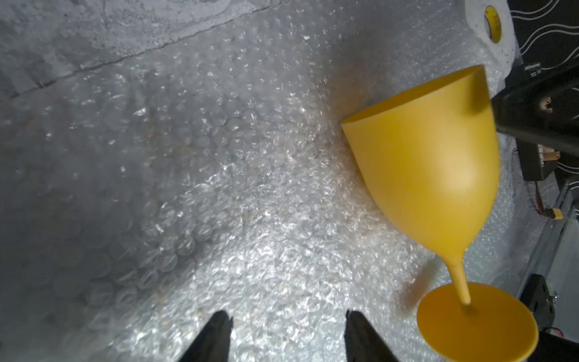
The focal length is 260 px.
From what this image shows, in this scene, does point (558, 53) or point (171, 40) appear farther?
point (558, 53)

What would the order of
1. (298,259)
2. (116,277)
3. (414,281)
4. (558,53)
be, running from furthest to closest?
(558,53) → (414,281) → (298,259) → (116,277)

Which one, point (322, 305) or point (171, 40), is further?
point (322, 305)

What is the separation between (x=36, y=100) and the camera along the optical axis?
4.30 inches

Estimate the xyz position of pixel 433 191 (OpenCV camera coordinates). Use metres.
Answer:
(0.082, 0.005, 0.145)

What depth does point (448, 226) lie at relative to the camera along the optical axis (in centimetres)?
15.4

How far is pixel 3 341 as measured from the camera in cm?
10.0

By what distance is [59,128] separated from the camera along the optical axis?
0.369 feet

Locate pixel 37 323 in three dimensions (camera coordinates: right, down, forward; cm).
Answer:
(-10.5, 5.5, 10.5)

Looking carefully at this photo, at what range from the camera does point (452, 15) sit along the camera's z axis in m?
0.28

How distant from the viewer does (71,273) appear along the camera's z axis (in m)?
0.11

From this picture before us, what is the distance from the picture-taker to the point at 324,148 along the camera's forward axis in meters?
0.18

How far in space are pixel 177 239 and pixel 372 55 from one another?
19.4 cm

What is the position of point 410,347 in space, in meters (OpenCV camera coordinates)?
(0.103, 0.133, 0.214)

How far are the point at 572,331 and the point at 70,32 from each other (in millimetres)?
684

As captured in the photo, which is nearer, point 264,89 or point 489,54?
point 264,89

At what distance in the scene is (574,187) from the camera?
432mm

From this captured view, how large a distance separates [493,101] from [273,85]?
11.7 centimetres

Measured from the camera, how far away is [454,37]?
0.27m

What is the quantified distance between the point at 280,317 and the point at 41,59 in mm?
170

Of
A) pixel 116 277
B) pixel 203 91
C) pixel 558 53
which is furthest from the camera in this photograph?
pixel 558 53

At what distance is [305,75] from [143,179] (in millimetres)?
119

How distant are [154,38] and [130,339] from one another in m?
0.14
